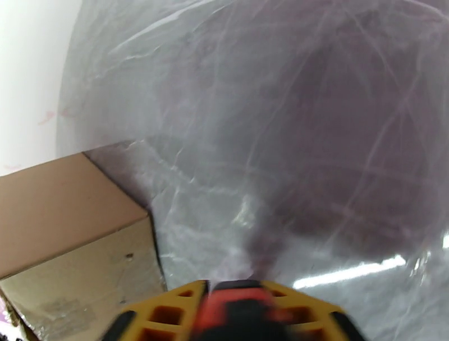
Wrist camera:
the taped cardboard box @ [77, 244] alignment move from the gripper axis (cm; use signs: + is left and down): +11.7, +2.9
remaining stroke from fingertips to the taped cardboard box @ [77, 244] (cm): 4.3
